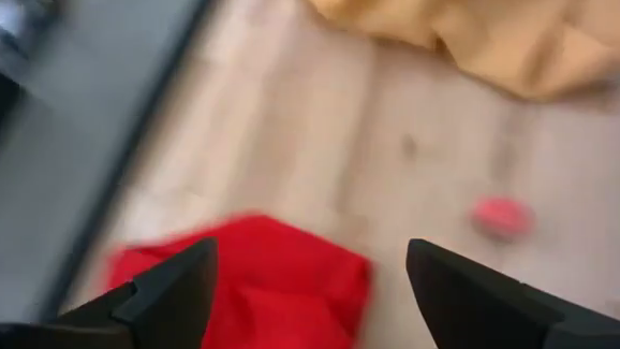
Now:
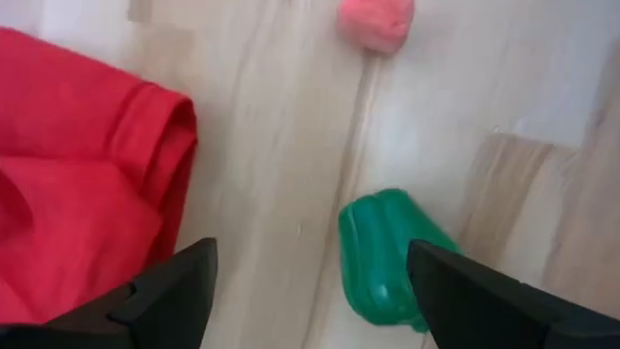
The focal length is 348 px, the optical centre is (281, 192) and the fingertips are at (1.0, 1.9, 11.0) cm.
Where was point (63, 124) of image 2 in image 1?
[288, 271]
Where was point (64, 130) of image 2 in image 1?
[288, 275]
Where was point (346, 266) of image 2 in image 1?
out of view
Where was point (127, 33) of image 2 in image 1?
[329, 218]
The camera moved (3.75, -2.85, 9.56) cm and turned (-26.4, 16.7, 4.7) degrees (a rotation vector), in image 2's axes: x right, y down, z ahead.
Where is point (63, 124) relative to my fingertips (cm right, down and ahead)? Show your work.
Match in image 1: (288, 271)
Lens distortion: small
Without the rotation = (288, 271) rotated by (26.4, -16.7, -4.7) degrees = (182, 110)
Disparity in x = 182 - 63 = 119 px
Pixels from centre = 182 - 281 = -99 px
Depth = (focal length * move right - pixels from centre * move ahead) / disparity = (348 * 3.75 - (-99) * 9.56) / 119 = (1305 - (-946.44)) / 119 = 2251.44 / 119 = 18.9 cm
Right of the camera ~ -12.0 cm
Down from the camera ~ -3.7 cm
From the fingertips = (right, down, depth) - fingertips = (-12.0, -3.7, 18.9) - (1.0, 1.9, 11.0) = (-13.0, -5.6, 7.9) cm
Between the fingers? no
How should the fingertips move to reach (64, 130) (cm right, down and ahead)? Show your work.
Match in image 1: (288, 275)
Lens distortion: small
Without the rotation = (288, 275) rotated by (26.4, -16.7, -4.7) degrees = (183, 114)
Disparity in x = 183 - 64 = 119 px
Pixels from centre = 183 - 281 = -98 px
Depth = (focal length * move right - pixels from centre * move ahead) / disparity = (348 * 3.75 - (-98) * 9.56) / 119 = (1305 - (-936.88)) / 119 = 2241.88 / 119 = 18.8 cm
Right of the camera = (x - centre x) * depth / focal length = (64 - 281) * 18.8 / 348 = -11.7 cm
Down from the camera = (y - centre y) * depth / focal length = (130 - 192) * 18.8 / 348 = -3.3 cm
From the fingertips = (right, down, depth) - fingertips = (-11.7, -3.3, 18.8) - (1.0, 1.9, 11.0) = (-12.7, -5.2, 7.8) cm
Between the fingers? no
